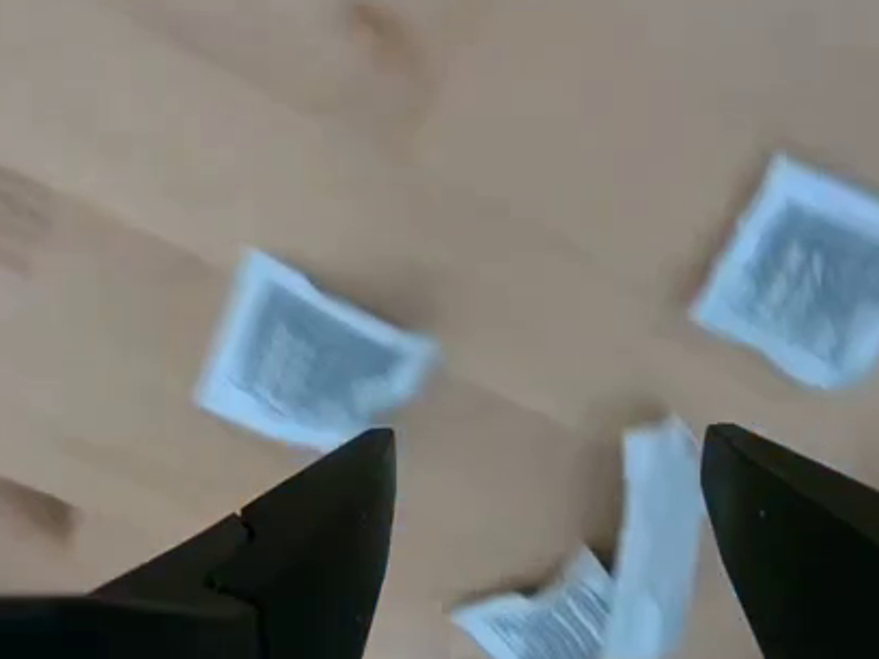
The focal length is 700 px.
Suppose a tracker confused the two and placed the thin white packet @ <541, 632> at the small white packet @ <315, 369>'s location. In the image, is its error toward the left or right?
left
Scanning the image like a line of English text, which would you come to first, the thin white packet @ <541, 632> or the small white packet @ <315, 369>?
the small white packet
